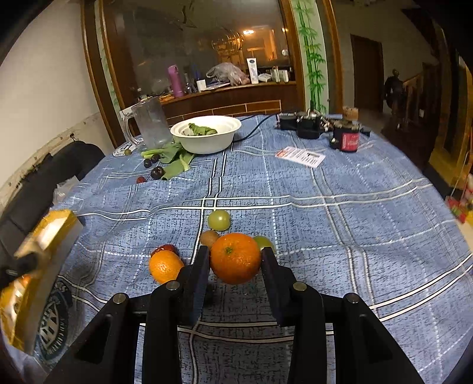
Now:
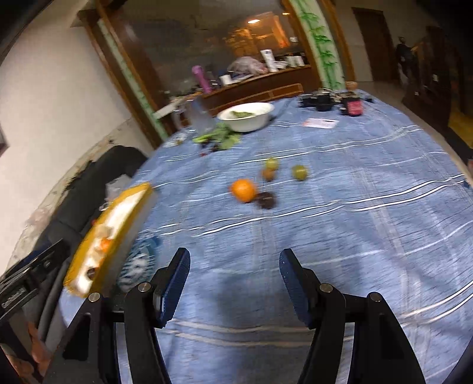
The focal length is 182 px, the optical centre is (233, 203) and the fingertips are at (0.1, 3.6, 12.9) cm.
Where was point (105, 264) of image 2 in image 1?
[28, 306]
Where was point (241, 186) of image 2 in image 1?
[160, 264]
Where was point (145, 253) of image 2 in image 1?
[54, 314]
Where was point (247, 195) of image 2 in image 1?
[165, 278]
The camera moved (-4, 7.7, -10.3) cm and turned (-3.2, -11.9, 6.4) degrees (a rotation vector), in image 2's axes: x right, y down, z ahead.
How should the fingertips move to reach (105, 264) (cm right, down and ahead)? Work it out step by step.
In image 1: (28, 306)
Lens distortion: too large to triangulate
Depth ≈ 23.9 cm
Right of the camera ≈ -21.7 cm
Down from the camera ≈ 10.3 cm
From the fingertips = (right, down, depth) - fingertips = (-21.7, 10.3, 23.9) - (0.1, 3.6, 12.9) = (-21.8, 6.7, 11.0) cm
Would the fingertips close on that exact spot? no
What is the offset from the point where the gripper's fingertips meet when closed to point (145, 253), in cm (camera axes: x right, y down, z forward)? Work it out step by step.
In image 1: (54, 314)
Lens distortion: too large to triangulate
Depth ≈ 26.8 cm
Right of the camera ≈ -14.6 cm
Down from the camera ≈ 8.3 cm
From the fingertips = (right, down, depth) - fingertips = (-14.6, 8.3, 26.8) - (0.1, 3.6, 12.9) = (-14.7, 4.7, 13.9) cm
Would the fingertips close on that exact spot? no
